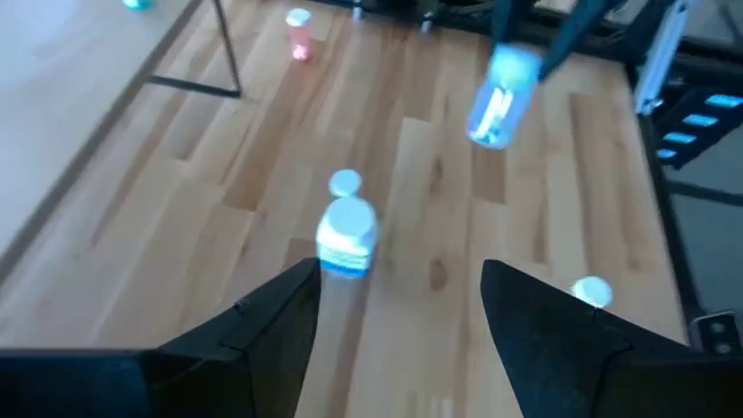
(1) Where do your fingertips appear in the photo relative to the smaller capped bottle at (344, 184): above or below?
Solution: In the photo, the fingertips are below the smaller capped bottle at (344, 184).
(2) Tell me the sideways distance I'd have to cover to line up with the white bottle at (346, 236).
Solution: I'd say 3.3 centimeters to the left.
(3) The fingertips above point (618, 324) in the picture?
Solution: Yes.
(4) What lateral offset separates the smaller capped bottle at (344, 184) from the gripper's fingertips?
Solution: Roughly 3.9 centimeters to the left.
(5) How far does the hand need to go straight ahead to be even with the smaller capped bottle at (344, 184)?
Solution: 23.6 centimeters in the pointing direction.
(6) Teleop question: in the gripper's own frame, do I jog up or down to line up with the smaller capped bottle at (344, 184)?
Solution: Go down.
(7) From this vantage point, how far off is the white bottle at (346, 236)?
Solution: About 29.6 centimeters from the camera.
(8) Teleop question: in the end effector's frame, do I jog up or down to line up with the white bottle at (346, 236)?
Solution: Shift down.
